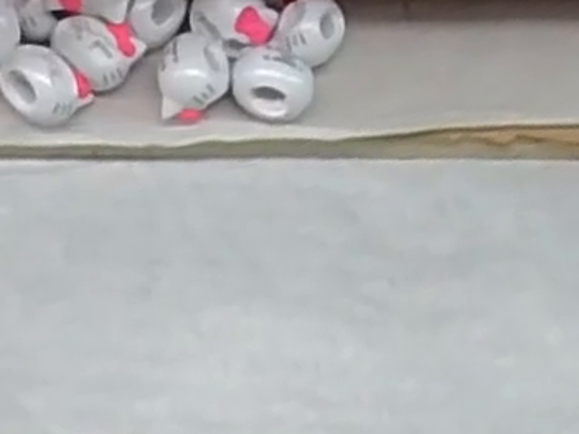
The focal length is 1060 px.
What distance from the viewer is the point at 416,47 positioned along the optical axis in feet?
1.17

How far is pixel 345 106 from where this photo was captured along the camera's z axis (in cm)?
34.1

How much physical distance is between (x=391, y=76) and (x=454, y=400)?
0.352ft

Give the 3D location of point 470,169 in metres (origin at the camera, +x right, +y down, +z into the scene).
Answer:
(0.059, -0.016, 0.347)

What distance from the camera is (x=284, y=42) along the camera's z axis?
0.33m

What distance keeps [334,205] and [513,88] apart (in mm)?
71

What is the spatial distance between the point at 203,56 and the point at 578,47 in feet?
0.42

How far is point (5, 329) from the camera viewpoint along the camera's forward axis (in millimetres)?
310

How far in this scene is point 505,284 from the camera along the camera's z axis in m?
0.33

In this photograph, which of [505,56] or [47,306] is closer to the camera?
[47,306]

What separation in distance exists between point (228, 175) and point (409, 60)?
2.86 inches

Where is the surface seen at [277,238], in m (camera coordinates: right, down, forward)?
(-0.004, 0.007, 0.332)

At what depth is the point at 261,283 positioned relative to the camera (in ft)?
1.06

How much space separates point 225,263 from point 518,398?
0.10 metres

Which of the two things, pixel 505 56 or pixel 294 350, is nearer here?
pixel 294 350

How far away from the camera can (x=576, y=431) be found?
0.31m

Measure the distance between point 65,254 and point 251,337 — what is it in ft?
0.20

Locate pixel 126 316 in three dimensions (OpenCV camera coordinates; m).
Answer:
(-0.048, 0.029, 0.314)

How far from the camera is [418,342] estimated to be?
0.32 metres

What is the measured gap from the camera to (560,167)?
35.3cm

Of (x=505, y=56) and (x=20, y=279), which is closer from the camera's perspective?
(x=20, y=279)
